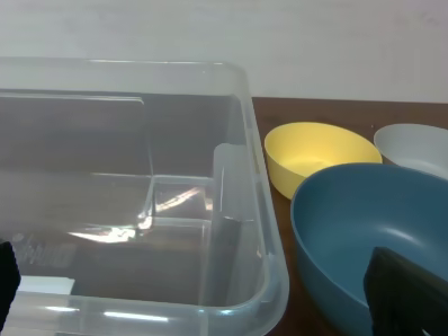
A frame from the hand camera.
Looking at this photo directly, which side of the picture is the small yellow plastic bowl at column 307, row 147 on, left or right?
Right

If I pad the canvas so the small yellow plastic bowl at column 307, row 147 ends up centred, which side needs no padding, right or left?
Left

